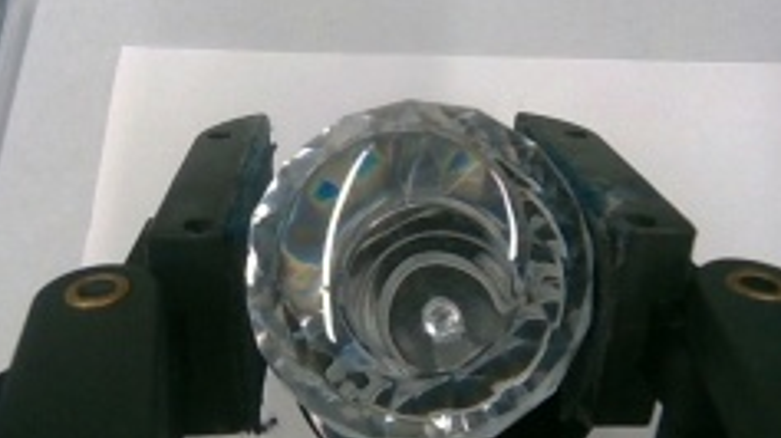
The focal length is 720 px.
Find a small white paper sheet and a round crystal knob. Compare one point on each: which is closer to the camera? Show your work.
Small white paper sheet: pixel (746, 159), depth ≈ 13.0 cm
Round crystal knob: pixel (416, 301), depth ≈ 8.7 cm
Compare the depths: 8.7 < 13.0
Answer: round crystal knob
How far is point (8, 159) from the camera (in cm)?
15.2
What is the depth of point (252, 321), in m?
0.083
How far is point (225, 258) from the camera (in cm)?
8.0
